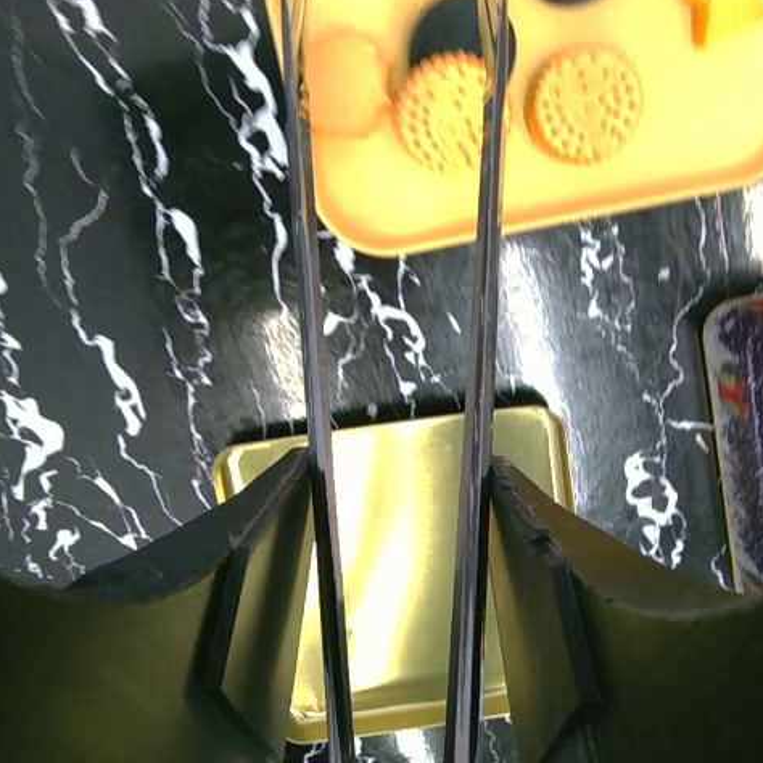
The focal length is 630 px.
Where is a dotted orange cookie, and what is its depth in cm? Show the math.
Position in the image: (585, 107)
Endpoints: (558, 157), (612, 49)
Size in pixels = √((612 − 558)² + (157 − 49)²) = 121 px
Real size ≈ 4.8 cm
Distance from the camera = focal length × real size ÷ size in pixels = 630 × 4.8 ÷ 121 = 25.0 cm
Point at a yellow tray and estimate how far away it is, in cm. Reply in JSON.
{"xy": [726, 103], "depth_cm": 27.5}
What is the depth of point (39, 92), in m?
0.28
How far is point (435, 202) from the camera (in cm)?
28.6
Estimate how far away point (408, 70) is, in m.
0.27
